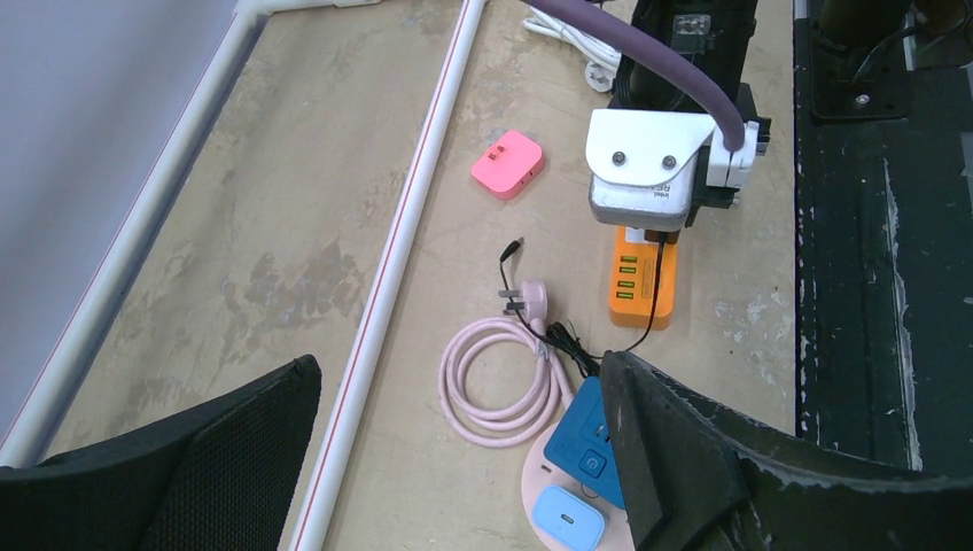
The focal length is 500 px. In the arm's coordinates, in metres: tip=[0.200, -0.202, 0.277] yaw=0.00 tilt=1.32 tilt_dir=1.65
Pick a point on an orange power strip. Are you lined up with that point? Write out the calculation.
Orange power strip: at (633, 266)
Where the gripper would land, going straight down: (567, 443)
Offset right in the picture ≈ 0.053 m
Offset up in the picture ≈ 0.141 m
Picture right, in the arm's axes = (cos(yaw), sin(yaw)) = (cos(0.00), sin(0.00)) = (1.000, 0.000)
Picture up, in the arm's axes = (-sin(yaw), cos(yaw)) = (0.000, 1.000)
Move = offset right × picture right + offset up × picture up = 0.053 × (1.000, 0.000) + 0.141 × (0.000, 1.000) = (0.053, 0.141) m
New position = tip + move = (0.200, -0.202) + (0.053, 0.141) = (0.253, -0.061) m
Distance to move = √(0.053² + 0.141²) = 0.151 m
Lined up (within 0.02 m)? 0.151 ≥ 0.02, so no
